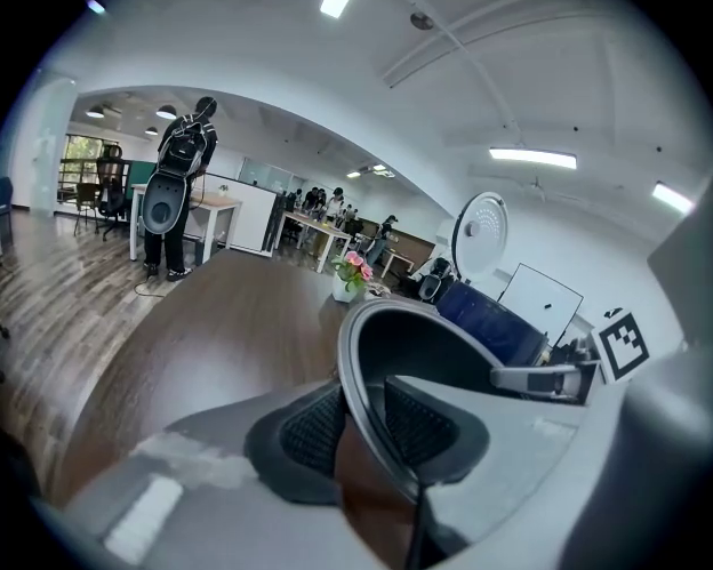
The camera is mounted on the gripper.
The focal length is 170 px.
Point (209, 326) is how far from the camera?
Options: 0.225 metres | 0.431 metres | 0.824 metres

0.225 metres

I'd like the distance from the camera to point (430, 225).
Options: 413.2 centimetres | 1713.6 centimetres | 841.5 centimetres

413.2 centimetres

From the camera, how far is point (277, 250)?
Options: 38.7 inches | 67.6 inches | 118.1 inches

118.1 inches

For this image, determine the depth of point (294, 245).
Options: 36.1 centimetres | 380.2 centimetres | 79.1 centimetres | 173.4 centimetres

380.2 centimetres

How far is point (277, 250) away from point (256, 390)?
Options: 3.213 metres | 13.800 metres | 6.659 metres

3.213 metres

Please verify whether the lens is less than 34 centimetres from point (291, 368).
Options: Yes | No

Yes

